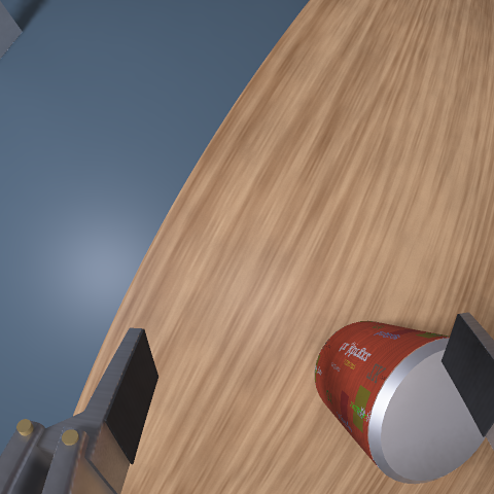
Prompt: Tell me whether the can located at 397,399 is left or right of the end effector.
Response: Right

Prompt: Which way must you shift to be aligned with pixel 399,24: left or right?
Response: Right

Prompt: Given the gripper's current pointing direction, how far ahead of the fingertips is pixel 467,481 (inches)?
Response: Roughly 0.9 in

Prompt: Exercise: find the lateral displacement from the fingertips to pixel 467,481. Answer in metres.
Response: Right by 0.178 m

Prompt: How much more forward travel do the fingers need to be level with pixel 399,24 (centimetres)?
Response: Roughly 26.3 cm

